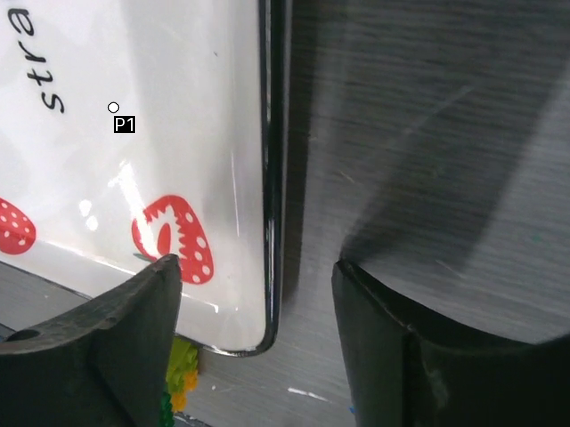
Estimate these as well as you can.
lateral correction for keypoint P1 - left by 5.2cm
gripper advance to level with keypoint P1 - 4.0cm
